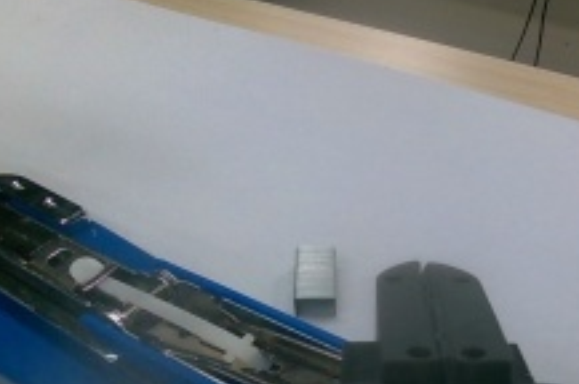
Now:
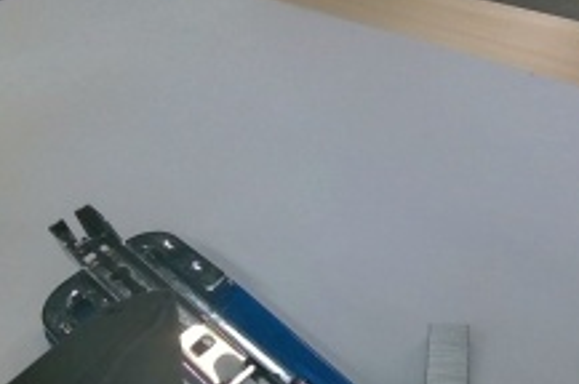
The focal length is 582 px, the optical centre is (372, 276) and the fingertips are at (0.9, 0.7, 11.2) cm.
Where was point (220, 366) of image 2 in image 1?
[76, 271]
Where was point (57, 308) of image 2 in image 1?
out of view
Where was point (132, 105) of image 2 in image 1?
out of view
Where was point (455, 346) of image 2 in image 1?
[323, 264]
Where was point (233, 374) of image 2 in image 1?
[91, 276]
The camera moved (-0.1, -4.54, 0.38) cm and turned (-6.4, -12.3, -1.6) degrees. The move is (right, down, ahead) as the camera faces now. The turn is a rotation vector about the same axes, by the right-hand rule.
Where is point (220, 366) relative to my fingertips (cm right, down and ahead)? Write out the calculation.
Match in image 1: (76, 271)
Lens distortion: small
With the camera's turn undone = (76, 271) rotated by (6.4, 12.3, 1.6) degrees = (219, 202)
Parallax in y = 202 - 366 = -164 px
Pixels from centre = 202 - 276 = -74 px
Depth = (focal length × move down - pixels from centre × move ahead) / parallax = (582 × (-4.54) - (-74) × 0.38) / (-164) = (-2642.28 - (-28.12)) / (-164) = -2614.16 / (-164) = 15.9 cm
Right of the camera = (x - centre x) × depth / focal length = (220 - 372) × 15.9 / 582 = -4.2 cm
Down from the camera = (y - centre y) × depth / focal length = (366 - 276) × 15.9 / 582 = 2.5 cm
From the fingertips = (right, down, depth) - fingertips = (-4.2, 2.5, 15.9) - (0.9, 0.7, 11.2) = (-5.1, 1.8, 4.7) cm
Would the fingertips close on that exact spot? no
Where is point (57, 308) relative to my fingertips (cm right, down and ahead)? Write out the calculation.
Match in image 1: out of view, so can't triangulate
Depth by eye ≈ 19.3 cm
Right of the camera = (x - centre x) × depth / focal length = (57 - 372) × 19.3 / 582 = -10.4 cm
Down from the camera = (y - centre y) × depth / focal length = (308 - 276) × 19.3 / 582 = 1.1 cm
From the fingertips = (right, down, depth) - fingertips = (-10.4, 1.1, 19.3) - (0.9, 0.7, 11.2) = (-11.3, 0.4, 8.1) cm
Would the fingertips close on that exact spot? no
